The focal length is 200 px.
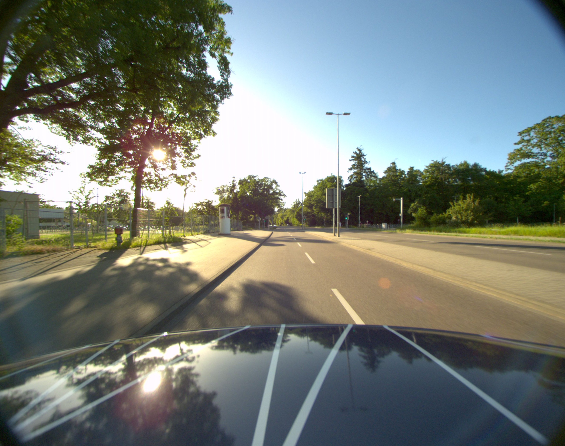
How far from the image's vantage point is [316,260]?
30.5 ft

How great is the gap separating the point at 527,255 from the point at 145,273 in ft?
52.2

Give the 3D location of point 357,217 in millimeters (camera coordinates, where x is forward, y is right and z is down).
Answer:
(63681, 23687, -2547)

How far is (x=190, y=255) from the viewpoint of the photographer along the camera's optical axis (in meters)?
10.0

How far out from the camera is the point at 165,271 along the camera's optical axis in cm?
666

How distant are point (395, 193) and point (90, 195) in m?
68.0

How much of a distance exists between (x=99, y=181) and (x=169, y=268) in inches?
688

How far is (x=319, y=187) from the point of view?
235 ft

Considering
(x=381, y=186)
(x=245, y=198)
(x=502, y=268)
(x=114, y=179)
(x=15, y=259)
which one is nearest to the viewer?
(x=502, y=268)

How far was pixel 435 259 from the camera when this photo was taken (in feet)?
26.6

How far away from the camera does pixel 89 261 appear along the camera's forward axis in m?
8.05

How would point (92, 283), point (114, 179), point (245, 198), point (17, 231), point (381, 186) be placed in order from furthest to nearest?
point (245, 198), point (381, 186), point (114, 179), point (17, 231), point (92, 283)

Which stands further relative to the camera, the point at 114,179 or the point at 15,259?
the point at 114,179

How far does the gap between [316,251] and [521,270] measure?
815cm

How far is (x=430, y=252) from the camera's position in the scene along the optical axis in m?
10.7

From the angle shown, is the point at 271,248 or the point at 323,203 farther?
the point at 323,203

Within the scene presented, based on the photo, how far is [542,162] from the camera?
44.7 metres

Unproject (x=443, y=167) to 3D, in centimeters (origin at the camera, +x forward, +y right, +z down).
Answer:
(6737, 5412, -1972)

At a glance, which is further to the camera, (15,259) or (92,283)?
(15,259)

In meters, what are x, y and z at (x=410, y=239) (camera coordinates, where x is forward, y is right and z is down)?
(19.07, 12.20, 1.34)

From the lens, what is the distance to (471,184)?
208 feet

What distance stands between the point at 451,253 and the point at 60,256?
18718mm

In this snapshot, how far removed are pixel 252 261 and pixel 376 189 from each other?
64370 millimetres
